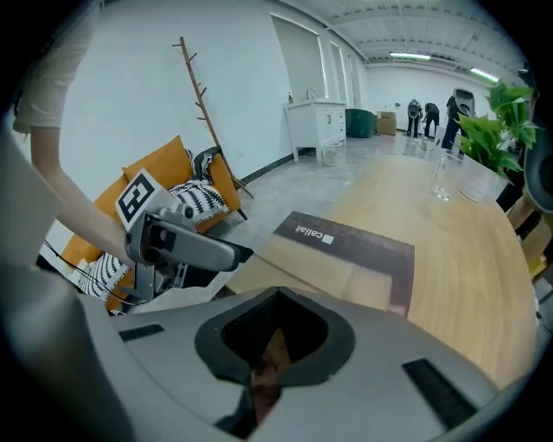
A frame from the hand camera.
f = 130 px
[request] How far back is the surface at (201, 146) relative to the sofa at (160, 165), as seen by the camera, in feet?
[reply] 1 foot
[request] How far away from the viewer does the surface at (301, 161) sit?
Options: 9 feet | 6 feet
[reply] 6 feet
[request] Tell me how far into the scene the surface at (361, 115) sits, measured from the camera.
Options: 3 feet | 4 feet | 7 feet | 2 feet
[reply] 7 feet
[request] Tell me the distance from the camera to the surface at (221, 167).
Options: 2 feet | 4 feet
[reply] 2 feet
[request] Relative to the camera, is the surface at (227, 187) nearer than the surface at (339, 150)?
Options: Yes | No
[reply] Yes
